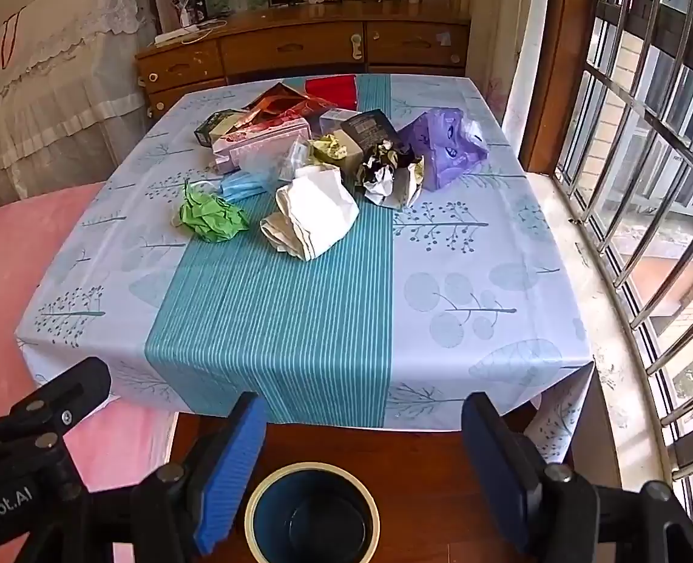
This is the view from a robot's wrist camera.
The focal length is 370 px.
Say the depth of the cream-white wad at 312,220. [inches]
13.4 inches
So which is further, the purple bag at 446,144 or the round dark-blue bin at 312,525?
The round dark-blue bin
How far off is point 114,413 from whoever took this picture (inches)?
18.0 inches
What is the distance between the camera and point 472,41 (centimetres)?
89.3 centimetres
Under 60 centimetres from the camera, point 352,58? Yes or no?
No
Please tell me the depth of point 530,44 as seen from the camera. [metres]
0.707 metres
